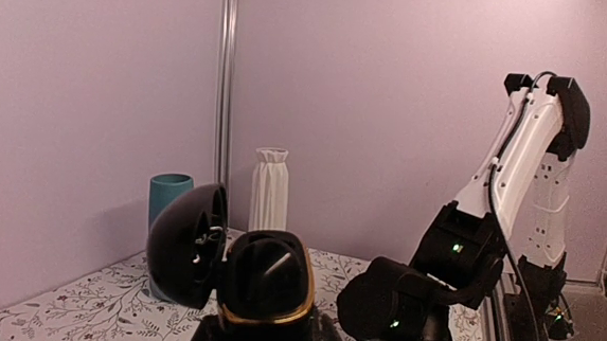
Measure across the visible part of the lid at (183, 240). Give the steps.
Actual size ≈ 1.8 cm
Opposite edges: (149, 233), (223, 250)
Apparent size = √((223 − 149)² + (250 − 233)²) = 76 px
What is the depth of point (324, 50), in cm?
83.1
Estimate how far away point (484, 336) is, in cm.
46.7
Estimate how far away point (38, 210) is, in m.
0.53
